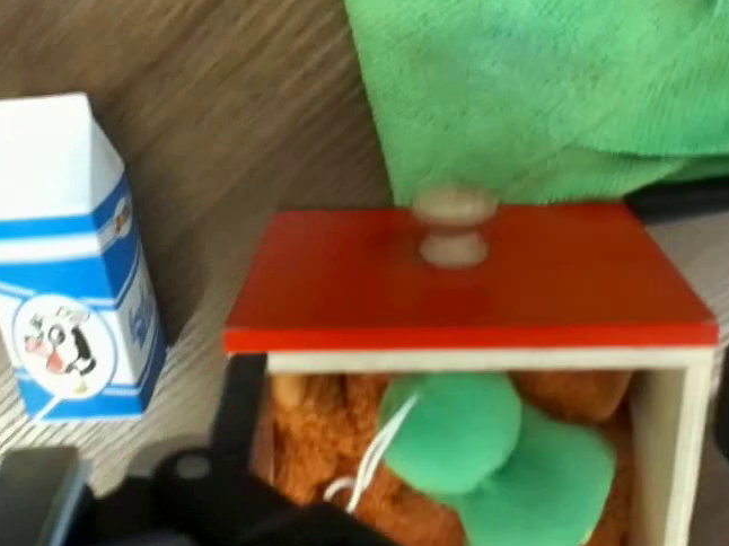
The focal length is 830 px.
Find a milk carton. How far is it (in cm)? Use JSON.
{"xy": [70, 270], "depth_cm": 24.9}
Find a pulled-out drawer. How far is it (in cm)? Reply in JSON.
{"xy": [585, 270], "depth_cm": 21.7}
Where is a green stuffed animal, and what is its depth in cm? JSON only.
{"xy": [471, 457], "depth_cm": 21.1}
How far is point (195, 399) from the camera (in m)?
0.324
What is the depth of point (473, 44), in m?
0.238
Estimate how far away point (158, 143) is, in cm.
27.1
